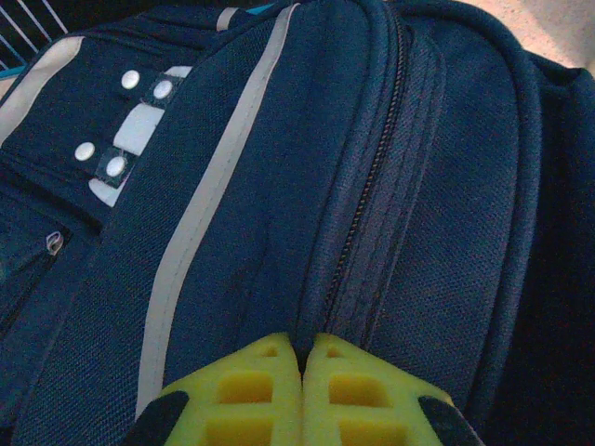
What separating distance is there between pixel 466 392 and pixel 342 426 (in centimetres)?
4.5

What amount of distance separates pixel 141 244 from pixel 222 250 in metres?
0.031

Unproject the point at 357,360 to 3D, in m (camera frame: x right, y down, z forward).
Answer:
(0.012, 0.029, 0.075)

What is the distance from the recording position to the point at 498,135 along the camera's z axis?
10.1 cm

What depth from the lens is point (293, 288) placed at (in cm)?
9.6

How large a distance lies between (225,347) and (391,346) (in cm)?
5.2

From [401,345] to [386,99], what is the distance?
62 millimetres

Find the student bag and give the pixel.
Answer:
[279, 187]

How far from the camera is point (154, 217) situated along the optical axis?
128 millimetres

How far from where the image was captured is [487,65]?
11.1 centimetres

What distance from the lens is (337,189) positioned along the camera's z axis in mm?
87

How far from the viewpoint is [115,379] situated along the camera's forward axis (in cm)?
11.4

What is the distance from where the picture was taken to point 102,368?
0.378 ft

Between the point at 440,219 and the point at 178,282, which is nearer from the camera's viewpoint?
the point at 440,219

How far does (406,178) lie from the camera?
0.091 meters

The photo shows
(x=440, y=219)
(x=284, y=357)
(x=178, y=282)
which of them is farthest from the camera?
(x=178, y=282)

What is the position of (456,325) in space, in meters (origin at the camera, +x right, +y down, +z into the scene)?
(0.040, 0.026, 0.090)

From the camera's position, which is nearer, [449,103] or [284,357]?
[284,357]
